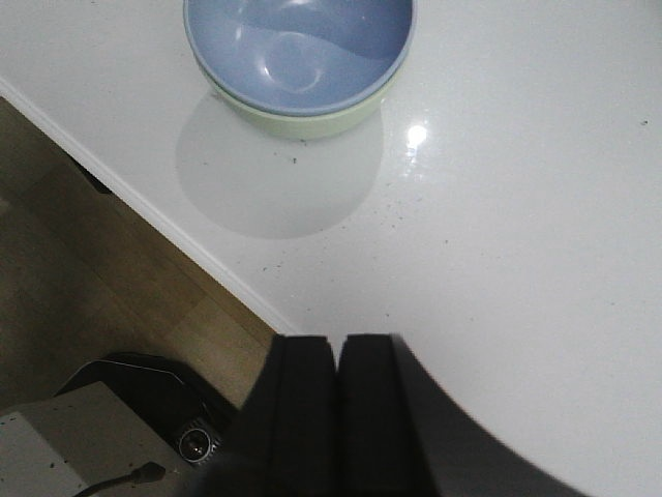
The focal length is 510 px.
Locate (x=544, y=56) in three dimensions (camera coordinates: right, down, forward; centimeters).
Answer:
(15.8, -13.1, 37.5)

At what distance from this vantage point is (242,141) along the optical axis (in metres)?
0.349

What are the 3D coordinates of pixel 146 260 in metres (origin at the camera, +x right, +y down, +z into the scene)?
(-0.380, 0.050, 1.073)

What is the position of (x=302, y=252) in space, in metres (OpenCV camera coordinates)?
(-0.016, 0.010, 0.321)

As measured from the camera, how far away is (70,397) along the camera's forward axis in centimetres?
73.0

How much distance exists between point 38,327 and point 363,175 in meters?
0.936

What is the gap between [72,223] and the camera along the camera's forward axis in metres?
1.102

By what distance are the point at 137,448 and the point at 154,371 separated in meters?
0.209

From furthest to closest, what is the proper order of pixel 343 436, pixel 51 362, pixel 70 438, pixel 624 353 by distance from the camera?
pixel 51 362
pixel 70 438
pixel 624 353
pixel 343 436

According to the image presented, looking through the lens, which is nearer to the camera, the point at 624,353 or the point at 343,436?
the point at 343,436

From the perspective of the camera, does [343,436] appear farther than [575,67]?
No

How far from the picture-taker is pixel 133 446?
718mm

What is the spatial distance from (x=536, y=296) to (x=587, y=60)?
0.611 feet

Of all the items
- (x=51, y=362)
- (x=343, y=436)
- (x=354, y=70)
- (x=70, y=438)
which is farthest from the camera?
(x=51, y=362)

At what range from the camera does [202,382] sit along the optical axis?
0.988 meters

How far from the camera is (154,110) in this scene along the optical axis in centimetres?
35.8

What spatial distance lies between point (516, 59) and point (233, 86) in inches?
8.19

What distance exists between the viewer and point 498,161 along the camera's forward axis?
34.4 centimetres

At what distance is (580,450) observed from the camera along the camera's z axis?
28.2 cm

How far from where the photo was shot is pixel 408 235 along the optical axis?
32.5 centimetres

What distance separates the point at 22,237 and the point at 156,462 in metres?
0.631

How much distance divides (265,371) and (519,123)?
312 mm
